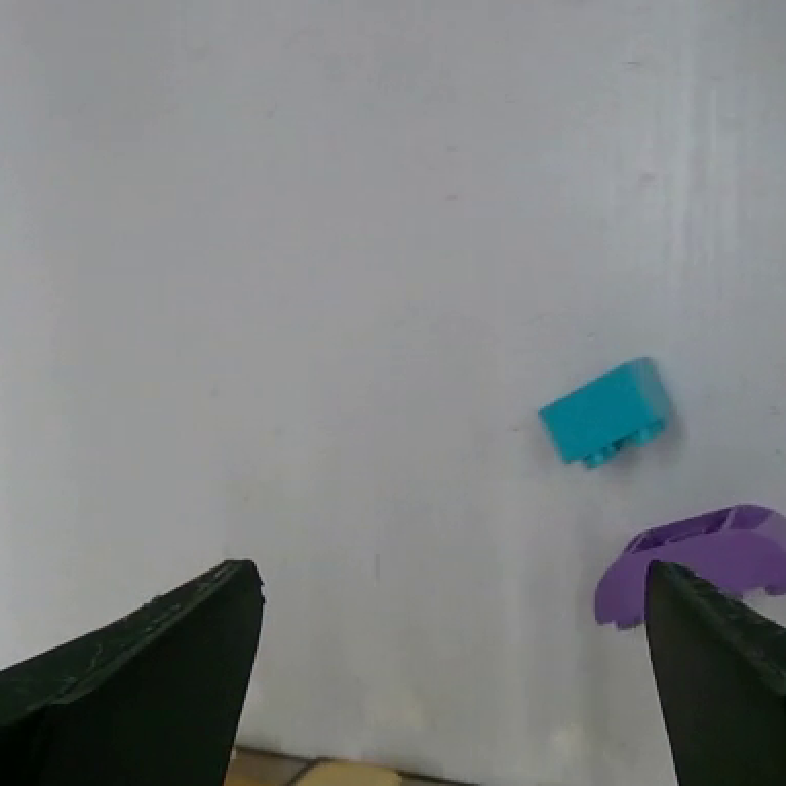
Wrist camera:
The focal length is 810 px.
(1) If sunlight bounced off a mirror at the purple lego seen at (743, 546) and landed on the teal lego seen at (616, 413), which way in the frame would the reflected light travel, right or left?
Solution: left
(2) Placing cropped thumbnails of the teal lego seen at (616, 413) and the purple lego seen at (743, 546) side by side in their original left-to-right order, which would be at the left end, the purple lego seen at (743, 546) or the teal lego seen at (616, 413)?
Solution: the teal lego
